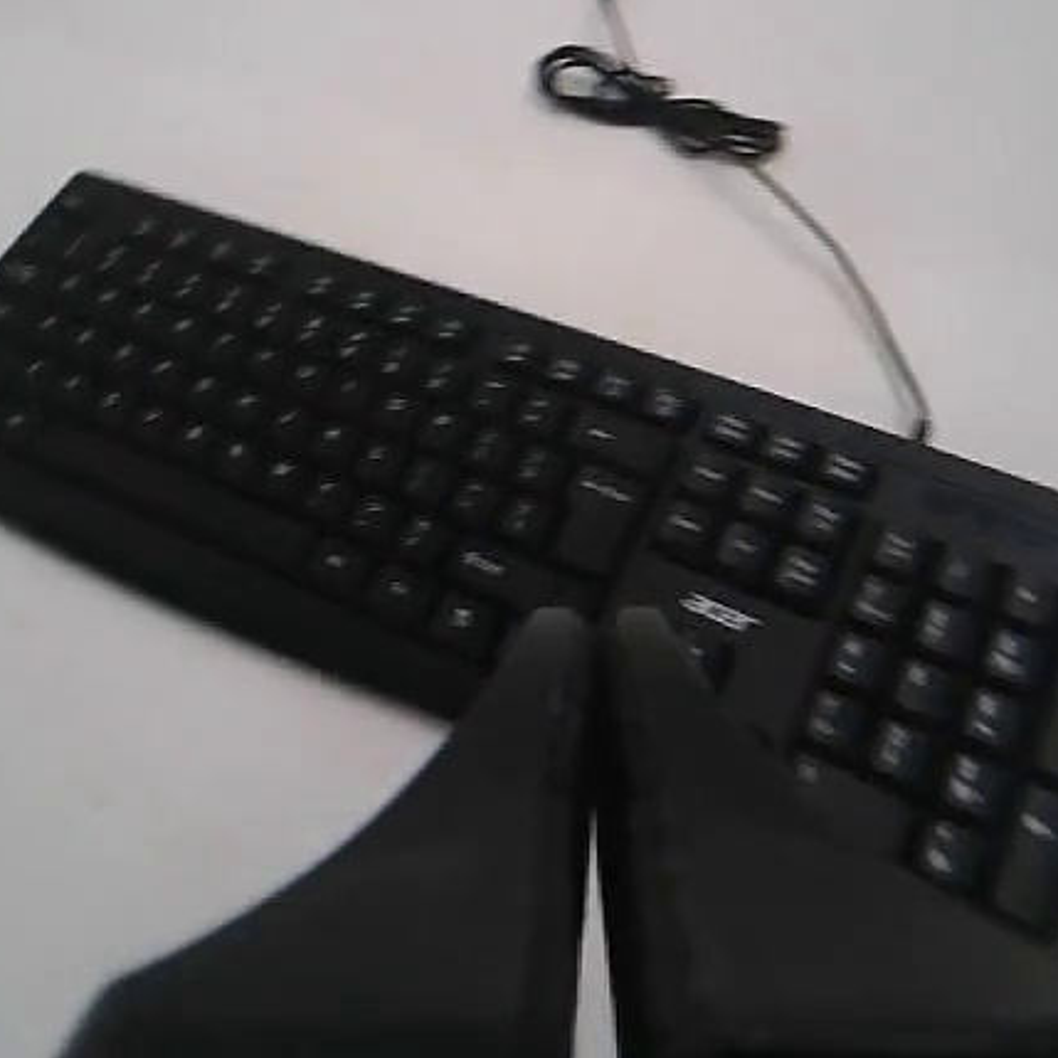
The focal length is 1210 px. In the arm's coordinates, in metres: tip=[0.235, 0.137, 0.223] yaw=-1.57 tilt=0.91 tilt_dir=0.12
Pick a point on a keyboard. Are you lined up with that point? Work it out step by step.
Keyboard: at (405, 447)
Where the gripper would land if it went straight down: (686, 1018)
Offset right in the picture ≈ -0.088 m
Offset up in the picture ≈ 0.172 m
Picture right, in the arm's axes = (cos(yaw), sin(yaw)) = (cos(-1.57), sin(-1.57)) = (0.001, -1.000)
Picture up, in the arm's axes = (-sin(yaw), cos(yaw)) = (1.000, 0.001)
Move = offset right · picture right + offset up · picture up = -0.088 · (0.001, -1.000) + 0.172 · (1.000, 0.001) = (0.172, 0.088) m
Goal = tip + move = (0.235, 0.137) + (0.172, 0.088) = (0.407, 0.225) m
Distance to move = √(0.172² + 0.088²) = 0.193 m
Lined up (within 0.02 m)? 0.193 ≥ 0.02, so no
